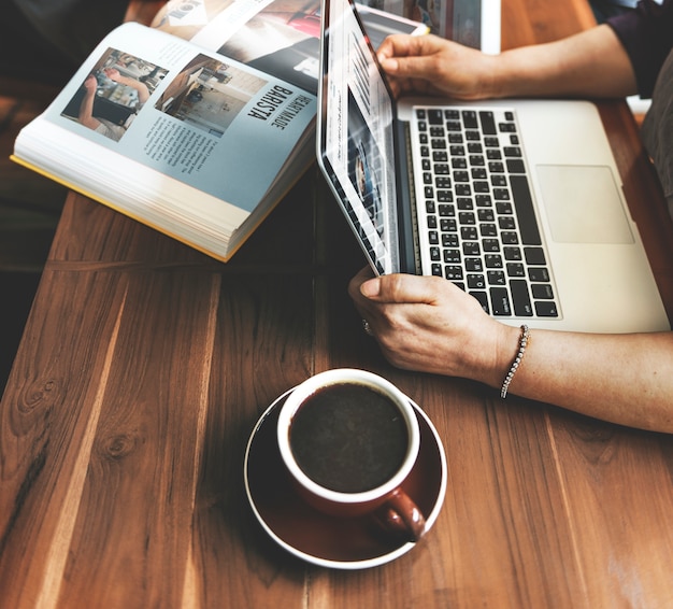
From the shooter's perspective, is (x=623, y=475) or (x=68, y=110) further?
(x=68, y=110)

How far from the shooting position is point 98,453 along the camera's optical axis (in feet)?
1.87

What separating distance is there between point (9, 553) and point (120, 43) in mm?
665

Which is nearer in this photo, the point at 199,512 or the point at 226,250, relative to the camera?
the point at 199,512

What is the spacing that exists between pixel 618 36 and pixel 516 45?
0.16 metres

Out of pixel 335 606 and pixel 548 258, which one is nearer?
pixel 335 606

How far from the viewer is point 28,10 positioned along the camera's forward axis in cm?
112

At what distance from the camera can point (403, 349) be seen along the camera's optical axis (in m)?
0.60

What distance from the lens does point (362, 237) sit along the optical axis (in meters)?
0.57

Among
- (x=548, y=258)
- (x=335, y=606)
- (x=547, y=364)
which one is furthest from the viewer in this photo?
(x=548, y=258)

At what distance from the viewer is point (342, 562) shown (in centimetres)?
47

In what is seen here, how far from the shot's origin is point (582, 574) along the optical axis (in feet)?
1.68

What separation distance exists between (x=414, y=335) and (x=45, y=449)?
1.30 ft

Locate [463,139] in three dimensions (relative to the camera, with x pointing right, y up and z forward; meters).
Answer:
(0.19, 0.24, 0.84)

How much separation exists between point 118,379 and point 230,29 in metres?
0.55

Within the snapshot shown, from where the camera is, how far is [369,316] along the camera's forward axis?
0.63 metres

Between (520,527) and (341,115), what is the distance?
43 cm

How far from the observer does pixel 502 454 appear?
57 cm

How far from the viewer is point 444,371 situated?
61 cm

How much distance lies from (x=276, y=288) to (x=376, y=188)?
17cm

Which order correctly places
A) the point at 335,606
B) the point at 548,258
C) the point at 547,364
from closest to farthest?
the point at 335,606
the point at 547,364
the point at 548,258

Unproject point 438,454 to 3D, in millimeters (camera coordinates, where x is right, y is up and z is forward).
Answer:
(95, -140, 528)

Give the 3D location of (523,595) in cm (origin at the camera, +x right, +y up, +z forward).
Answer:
(16, -26, 50)
